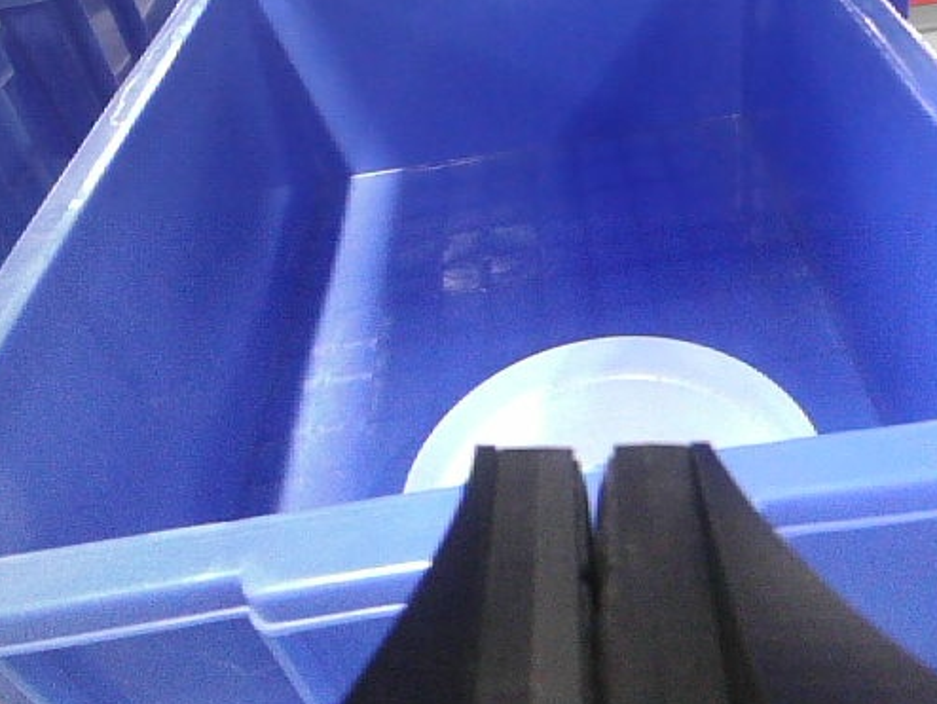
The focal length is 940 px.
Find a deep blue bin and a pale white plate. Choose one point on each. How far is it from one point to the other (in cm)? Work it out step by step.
Deep blue bin: at (509, 135), depth: about 67.7 cm
Pale white plate: at (590, 397), depth: about 43.4 cm
Gap in the image plane: about 16.4 cm
Depth gap = 67.7 - 43.4 = 24.3 cm
Straight-line distance = sqrt(gap in the image plane^2 + depth gap^2) = sqrt(16.4^2 + 24.3^2) = 29.3 cm
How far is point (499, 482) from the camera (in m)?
0.102
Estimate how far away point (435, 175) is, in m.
0.679
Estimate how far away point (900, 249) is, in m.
0.393
